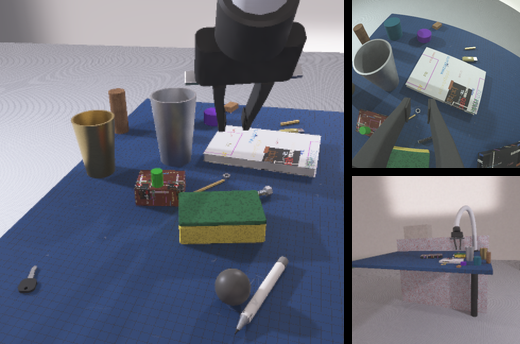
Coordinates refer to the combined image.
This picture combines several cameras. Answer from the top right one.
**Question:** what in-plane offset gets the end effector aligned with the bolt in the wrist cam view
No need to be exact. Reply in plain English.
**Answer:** Roughly 0.01 meters right and 0.10 meters down.

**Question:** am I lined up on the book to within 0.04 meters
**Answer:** no

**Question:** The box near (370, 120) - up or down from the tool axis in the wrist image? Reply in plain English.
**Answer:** Needs to go down.

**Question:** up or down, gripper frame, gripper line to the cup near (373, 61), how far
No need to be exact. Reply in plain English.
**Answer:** Offset is 0.06 meters up.

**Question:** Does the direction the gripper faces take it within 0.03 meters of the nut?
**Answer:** no

